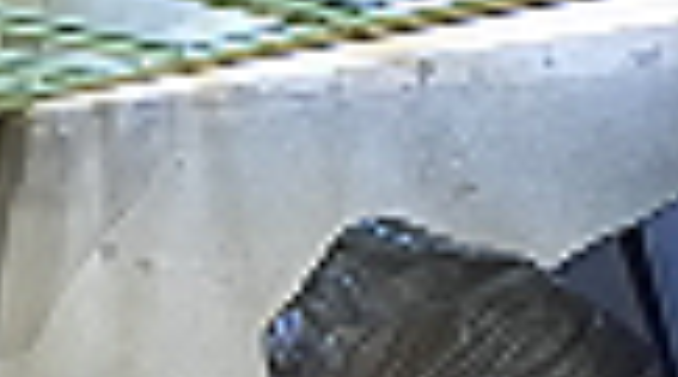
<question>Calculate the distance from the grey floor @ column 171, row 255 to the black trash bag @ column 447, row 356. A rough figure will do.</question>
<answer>200 cm</answer>
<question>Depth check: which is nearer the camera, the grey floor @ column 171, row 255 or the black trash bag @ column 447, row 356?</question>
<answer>the black trash bag</answer>
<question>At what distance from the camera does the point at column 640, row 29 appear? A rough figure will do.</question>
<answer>113 cm</answer>
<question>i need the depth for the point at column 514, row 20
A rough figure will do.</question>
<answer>136 cm</answer>
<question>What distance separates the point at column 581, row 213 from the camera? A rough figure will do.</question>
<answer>121 cm</answer>
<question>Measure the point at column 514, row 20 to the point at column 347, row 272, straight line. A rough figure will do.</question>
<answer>82 cm</answer>
